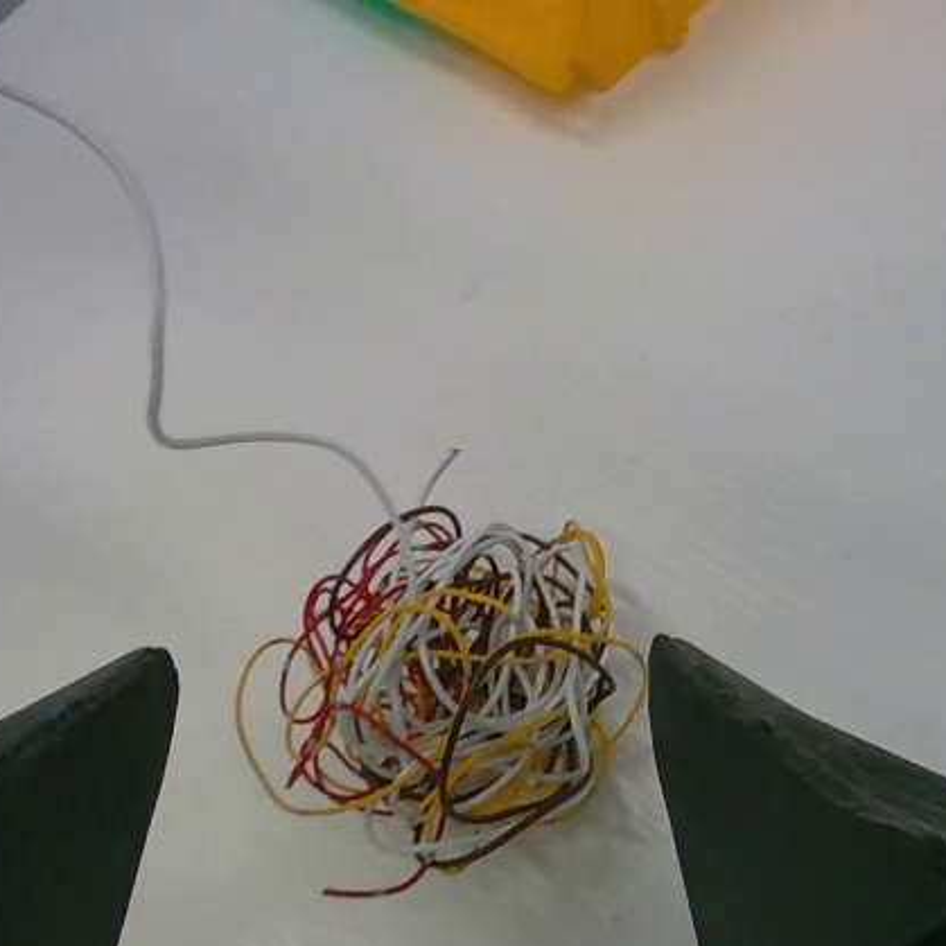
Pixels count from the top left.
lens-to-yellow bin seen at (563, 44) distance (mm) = 326
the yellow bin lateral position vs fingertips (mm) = right by 52
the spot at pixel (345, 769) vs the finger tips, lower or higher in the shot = lower
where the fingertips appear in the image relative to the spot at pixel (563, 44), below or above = below
